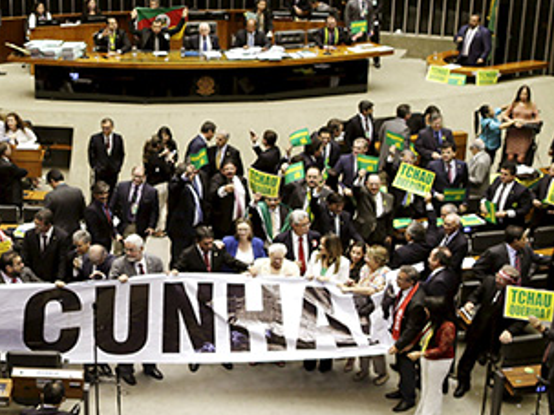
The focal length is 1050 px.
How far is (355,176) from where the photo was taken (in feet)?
39.8

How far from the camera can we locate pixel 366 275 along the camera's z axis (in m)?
9.54

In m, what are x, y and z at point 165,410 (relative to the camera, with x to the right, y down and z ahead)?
(-1.01, 1.83, 9.52)

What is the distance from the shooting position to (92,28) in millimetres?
19085

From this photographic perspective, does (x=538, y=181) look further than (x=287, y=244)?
Yes

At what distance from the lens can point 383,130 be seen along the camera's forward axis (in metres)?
13.4

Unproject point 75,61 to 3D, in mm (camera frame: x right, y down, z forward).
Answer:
(-3047, -2220, 15641)

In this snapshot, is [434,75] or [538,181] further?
[434,75]

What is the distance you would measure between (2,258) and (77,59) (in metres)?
7.13

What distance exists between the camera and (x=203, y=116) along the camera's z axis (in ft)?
52.0

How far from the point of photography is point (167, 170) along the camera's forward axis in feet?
41.8

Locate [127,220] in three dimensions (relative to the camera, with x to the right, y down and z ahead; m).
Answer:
(-1.64, 0.14, 11.40)

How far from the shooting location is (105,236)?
35.7 feet

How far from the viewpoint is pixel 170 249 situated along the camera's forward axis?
12.1 meters

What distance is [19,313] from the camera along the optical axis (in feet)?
30.1

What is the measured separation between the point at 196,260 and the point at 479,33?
9.10m

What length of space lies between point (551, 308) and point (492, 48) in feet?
32.3

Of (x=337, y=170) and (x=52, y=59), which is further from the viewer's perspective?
(x=52, y=59)

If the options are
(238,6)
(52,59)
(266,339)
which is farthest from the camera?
(238,6)

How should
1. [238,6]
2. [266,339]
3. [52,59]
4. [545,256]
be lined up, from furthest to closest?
[238,6] → [52,59] → [545,256] → [266,339]

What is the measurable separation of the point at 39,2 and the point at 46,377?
12916 mm

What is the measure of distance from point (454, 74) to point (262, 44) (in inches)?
125

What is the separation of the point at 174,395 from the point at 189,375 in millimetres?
383
